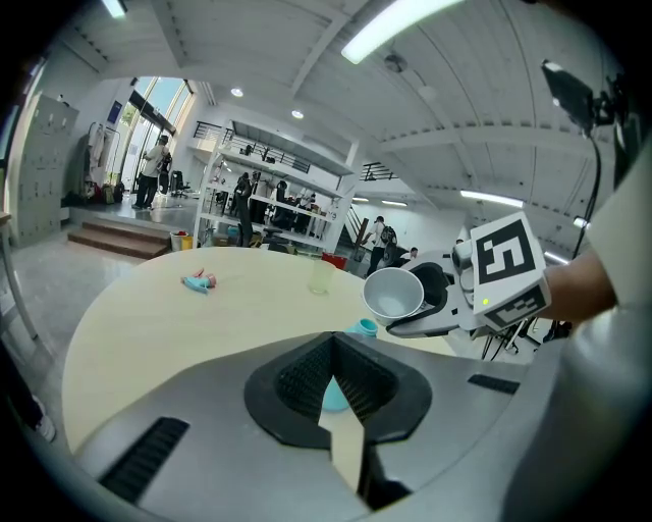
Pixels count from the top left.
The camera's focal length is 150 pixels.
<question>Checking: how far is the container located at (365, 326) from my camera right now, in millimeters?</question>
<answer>The container located at (365, 326) sits about 176 mm away.</answer>
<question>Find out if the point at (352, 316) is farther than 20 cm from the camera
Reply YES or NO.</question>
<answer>YES</answer>
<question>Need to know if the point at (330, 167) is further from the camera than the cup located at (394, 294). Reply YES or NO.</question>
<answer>YES</answer>
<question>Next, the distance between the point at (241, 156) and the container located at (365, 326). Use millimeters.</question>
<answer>Straight line: 2086 mm.</answer>
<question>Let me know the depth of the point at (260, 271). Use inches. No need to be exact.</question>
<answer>20 in from the camera.</answer>
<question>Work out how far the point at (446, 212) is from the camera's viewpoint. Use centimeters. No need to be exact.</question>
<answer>The point at (446, 212) sits about 401 cm away.</answer>
